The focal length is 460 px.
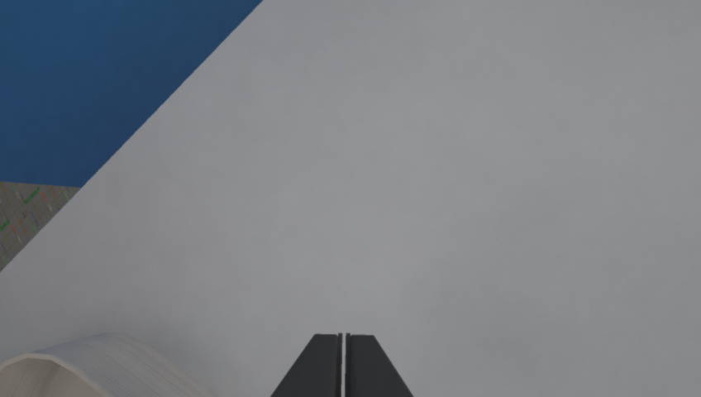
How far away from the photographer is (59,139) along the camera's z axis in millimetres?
602

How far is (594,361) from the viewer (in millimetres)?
178

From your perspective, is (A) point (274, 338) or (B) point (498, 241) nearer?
(B) point (498, 241)

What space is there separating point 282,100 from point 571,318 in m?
0.161

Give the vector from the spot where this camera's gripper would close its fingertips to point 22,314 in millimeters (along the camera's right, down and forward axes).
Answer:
(-198, 25, 150)

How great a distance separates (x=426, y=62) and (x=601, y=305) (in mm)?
122

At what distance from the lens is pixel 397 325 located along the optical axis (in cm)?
20.5

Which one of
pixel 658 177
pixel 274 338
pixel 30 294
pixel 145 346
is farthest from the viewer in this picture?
pixel 30 294

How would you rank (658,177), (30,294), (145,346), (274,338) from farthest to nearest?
(30,294) → (145,346) → (274,338) → (658,177)

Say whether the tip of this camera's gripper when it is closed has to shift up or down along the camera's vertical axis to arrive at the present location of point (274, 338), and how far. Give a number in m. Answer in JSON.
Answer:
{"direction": "down", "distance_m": 0.022}

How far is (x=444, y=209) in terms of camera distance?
0.200m

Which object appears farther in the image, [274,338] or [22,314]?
[22,314]

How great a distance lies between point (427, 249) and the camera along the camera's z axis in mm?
202

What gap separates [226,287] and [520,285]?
14.0 centimetres

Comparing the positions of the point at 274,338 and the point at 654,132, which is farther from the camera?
the point at 274,338

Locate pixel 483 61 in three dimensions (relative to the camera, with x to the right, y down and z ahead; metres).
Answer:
(0.056, -0.058, 0.198)

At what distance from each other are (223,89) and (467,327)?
0.166m

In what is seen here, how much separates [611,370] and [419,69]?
144mm

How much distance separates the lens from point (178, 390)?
0.739ft

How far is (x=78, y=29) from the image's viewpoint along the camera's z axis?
1.607 ft

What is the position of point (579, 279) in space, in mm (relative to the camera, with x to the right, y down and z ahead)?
(89, 32, 181)

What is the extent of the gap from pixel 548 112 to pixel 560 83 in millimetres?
13

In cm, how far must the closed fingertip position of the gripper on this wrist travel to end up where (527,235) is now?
9.7

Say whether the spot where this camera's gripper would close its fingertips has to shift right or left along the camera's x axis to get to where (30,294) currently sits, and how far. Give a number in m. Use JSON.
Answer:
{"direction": "left", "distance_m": 0.192}

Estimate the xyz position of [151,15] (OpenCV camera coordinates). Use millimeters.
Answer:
(-227, -209, 531)

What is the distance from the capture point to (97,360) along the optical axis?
0.222 meters

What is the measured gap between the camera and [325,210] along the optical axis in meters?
0.219
